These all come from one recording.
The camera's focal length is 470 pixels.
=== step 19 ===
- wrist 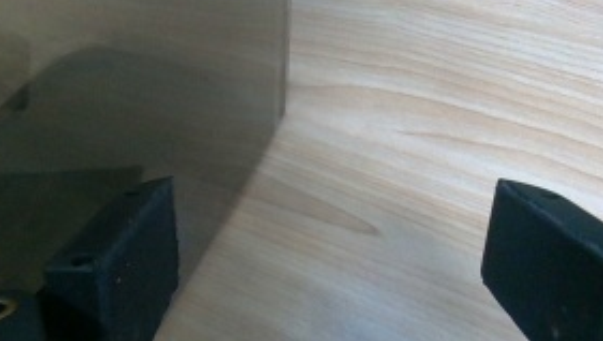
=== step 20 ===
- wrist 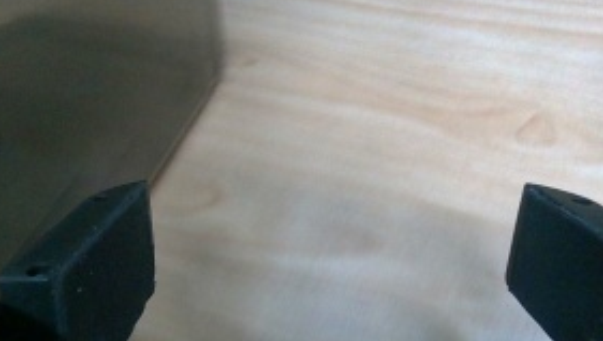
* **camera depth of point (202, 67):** 18.6 cm.
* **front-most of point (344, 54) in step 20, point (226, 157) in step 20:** Point (226, 157) in step 20.
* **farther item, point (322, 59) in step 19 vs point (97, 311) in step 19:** Point (322, 59) in step 19.
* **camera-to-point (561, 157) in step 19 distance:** 17.2 cm.
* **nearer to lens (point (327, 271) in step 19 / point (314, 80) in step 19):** Point (327, 271) in step 19.
